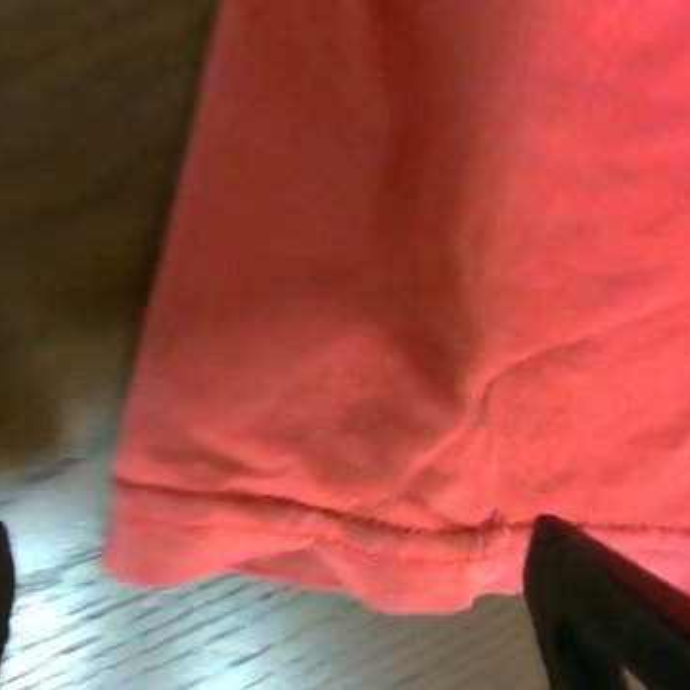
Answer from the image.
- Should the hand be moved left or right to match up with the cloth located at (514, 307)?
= right
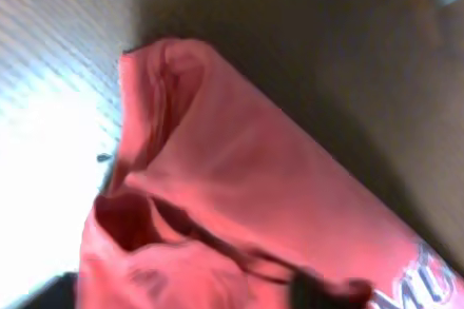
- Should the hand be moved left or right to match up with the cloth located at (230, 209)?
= right
